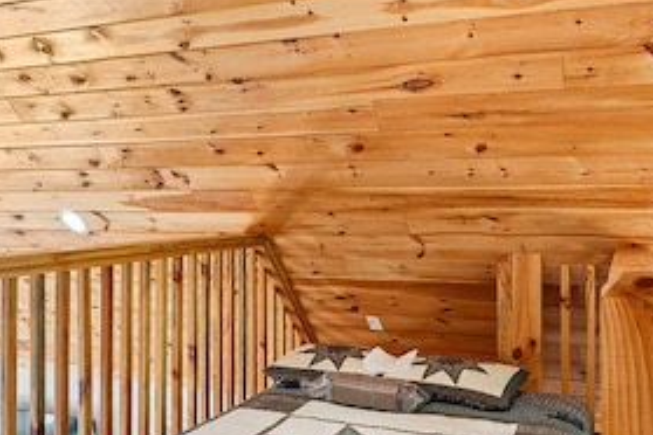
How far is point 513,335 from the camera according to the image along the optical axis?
10.5ft

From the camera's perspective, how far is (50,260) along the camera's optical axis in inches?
83.0

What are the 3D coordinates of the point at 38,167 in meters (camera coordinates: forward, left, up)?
(3.58, 1.41, 0.24)

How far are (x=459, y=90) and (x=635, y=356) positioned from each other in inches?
59.9

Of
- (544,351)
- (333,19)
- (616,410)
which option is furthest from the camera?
(544,351)

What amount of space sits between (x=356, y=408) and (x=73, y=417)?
3.82 m

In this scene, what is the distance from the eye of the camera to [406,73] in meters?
2.51

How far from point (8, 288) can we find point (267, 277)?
1.80m

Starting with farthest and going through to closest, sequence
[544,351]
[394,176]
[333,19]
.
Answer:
[544,351] → [394,176] → [333,19]

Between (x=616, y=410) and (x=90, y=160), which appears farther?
(x=90, y=160)

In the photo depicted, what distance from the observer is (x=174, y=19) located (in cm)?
257

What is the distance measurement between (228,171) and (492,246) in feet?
3.88

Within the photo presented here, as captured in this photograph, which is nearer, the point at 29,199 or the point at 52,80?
the point at 52,80

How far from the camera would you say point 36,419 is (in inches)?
91.9

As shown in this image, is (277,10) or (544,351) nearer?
(277,10)

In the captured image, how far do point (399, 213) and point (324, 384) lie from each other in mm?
790

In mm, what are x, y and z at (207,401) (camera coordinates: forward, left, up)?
(3157, 513, -783)

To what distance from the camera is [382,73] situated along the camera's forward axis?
253 cm

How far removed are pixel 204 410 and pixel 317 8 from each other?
176 centimetres

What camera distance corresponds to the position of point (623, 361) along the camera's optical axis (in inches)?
44.4

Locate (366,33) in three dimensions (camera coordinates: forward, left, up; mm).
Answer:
(2419, -125, 593)

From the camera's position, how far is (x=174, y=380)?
297 cm

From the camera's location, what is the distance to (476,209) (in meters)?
3.04
